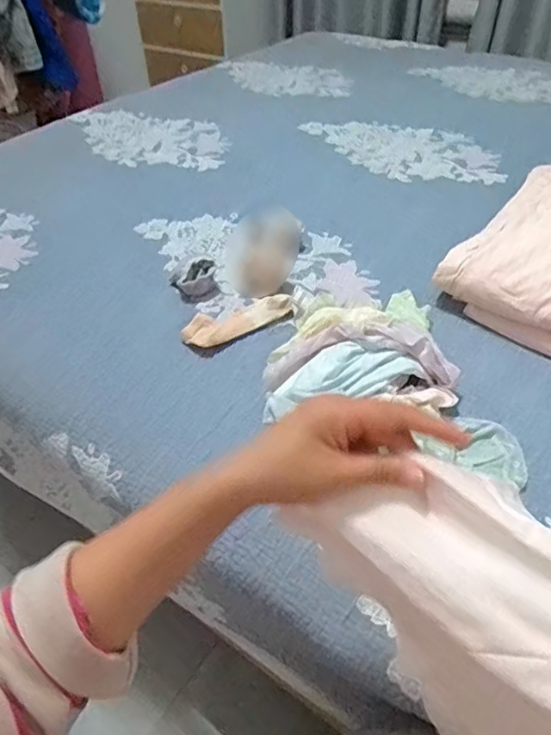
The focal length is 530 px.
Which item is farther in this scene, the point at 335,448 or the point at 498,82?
the point at 498,82

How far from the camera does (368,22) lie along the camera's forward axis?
1.50m

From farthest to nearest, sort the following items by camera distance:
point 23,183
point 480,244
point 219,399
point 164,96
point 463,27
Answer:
point 463,27, point 164,96, point 23,183, point 480,244, point 219,399

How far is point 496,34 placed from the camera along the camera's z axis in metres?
1.43

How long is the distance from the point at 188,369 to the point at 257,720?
584 mm

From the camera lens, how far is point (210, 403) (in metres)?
0.60

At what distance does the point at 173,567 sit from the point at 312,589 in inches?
7.76

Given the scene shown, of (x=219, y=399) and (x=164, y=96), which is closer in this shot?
(x=219, y=399)

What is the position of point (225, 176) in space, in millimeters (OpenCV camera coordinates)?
(-86, -324, 905)

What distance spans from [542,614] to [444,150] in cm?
91.4

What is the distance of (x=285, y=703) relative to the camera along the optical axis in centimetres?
83.8

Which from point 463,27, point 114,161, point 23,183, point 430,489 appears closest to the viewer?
point 430,489

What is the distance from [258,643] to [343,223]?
608mm

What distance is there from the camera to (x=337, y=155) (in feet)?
3.19

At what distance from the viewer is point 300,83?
1.15m

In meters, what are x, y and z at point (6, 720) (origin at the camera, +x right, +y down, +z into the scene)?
(-0.149, 0.195, 0.294)

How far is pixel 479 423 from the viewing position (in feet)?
1.91

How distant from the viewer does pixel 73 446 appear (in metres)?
0.58

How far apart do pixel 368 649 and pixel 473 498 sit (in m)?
0.23

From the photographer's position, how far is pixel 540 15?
1392 millimetres

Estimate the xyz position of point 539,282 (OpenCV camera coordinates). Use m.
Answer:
(0.309, -0.099, 0.624)

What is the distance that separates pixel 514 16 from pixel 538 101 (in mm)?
447

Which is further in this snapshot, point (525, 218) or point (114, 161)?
point (114, 161)
